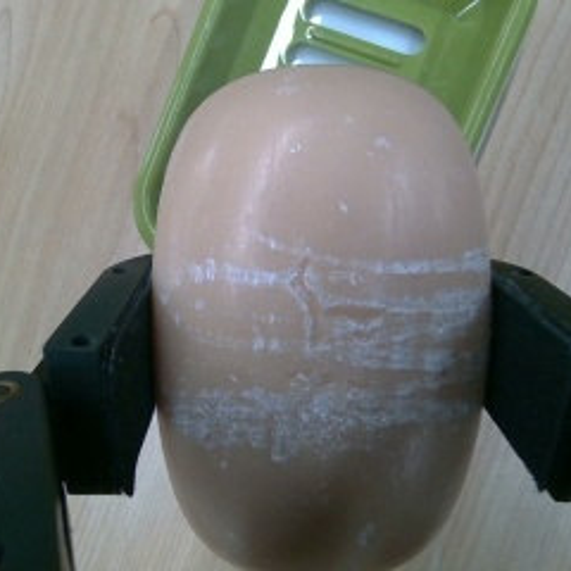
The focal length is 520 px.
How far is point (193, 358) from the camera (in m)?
0.076
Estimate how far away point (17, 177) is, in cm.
20.1
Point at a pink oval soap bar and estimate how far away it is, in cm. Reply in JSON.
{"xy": [322, 258], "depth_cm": 6.9}
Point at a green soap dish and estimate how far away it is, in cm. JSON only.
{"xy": [446, 41], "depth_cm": 17.1}
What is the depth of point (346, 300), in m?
0.070
